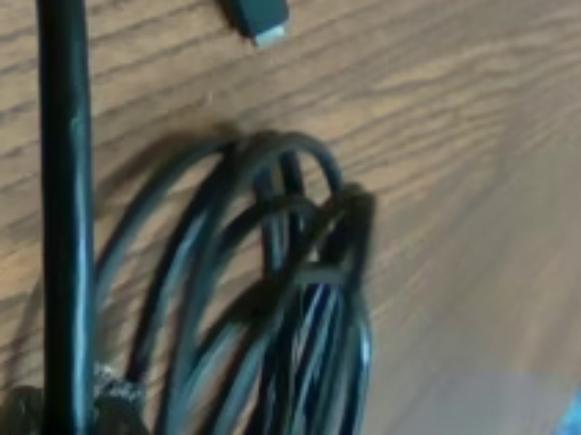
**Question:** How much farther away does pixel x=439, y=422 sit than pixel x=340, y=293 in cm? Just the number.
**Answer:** 24

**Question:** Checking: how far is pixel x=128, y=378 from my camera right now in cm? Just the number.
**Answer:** 19

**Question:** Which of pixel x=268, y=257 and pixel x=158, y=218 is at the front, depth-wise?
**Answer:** pixel x=158, y=218

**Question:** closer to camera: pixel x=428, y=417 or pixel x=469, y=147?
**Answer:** pixel x=469, y=147

